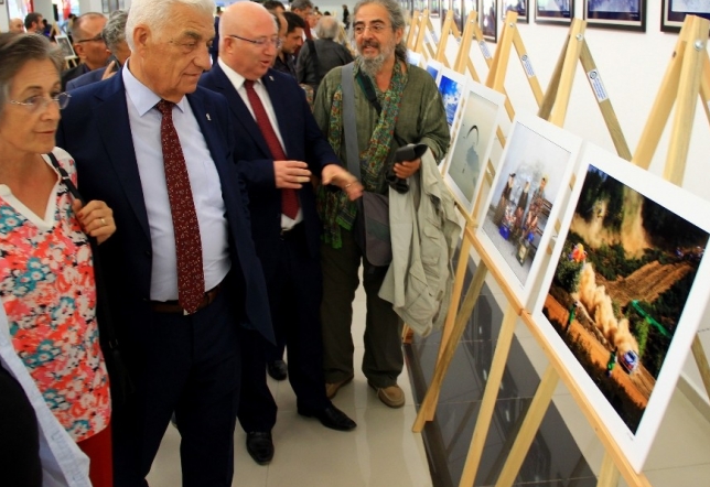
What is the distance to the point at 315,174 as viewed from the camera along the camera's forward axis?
8.95 ft

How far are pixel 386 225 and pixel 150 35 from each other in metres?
1.29

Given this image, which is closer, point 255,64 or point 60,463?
point 60,463

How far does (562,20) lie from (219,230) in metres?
3.29

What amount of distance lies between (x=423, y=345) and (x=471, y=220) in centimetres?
133

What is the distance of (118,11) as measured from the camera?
3293 mm

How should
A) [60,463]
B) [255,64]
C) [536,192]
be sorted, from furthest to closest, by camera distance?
[255,64] → [536,192] → [60,463]

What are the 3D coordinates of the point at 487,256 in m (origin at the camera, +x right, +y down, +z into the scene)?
(0.46, 0.04, 2.36)

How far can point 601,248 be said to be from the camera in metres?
1.60

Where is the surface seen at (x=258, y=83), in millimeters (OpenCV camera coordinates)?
(-364, -607, 2582)

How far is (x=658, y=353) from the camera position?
4.33 ft

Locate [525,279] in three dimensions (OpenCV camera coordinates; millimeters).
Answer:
(506, 106, 2021)

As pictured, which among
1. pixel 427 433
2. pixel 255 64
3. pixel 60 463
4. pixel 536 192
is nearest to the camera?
pixel 60 463

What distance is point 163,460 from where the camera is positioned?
2.87 meters

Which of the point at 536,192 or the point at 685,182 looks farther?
the point at 685,182

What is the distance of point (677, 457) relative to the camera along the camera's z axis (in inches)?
108

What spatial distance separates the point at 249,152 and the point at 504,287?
1039 mm

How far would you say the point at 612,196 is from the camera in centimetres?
159

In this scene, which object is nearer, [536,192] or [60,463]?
[60,463]

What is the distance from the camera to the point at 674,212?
1351 mm

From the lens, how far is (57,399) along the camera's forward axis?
162cm

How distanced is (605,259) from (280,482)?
168 centimetres

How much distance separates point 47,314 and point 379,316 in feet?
5.86
